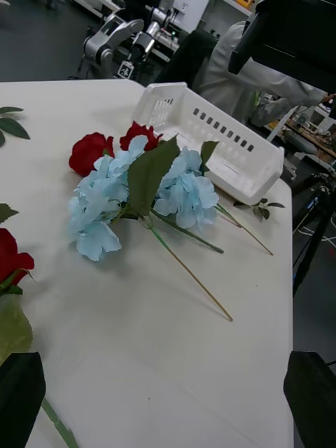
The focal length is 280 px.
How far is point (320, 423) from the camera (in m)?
0.083
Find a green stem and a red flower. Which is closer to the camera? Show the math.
Green stem: pixel (68, 436), depth ≈ 21.7 cm
Red flower: pixel (83, 156), depth ≈ 43.0 cm
Depths: 21.7 < 43.0
Closer to the camera: green stem
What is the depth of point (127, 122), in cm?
72.2
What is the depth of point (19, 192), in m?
0.377
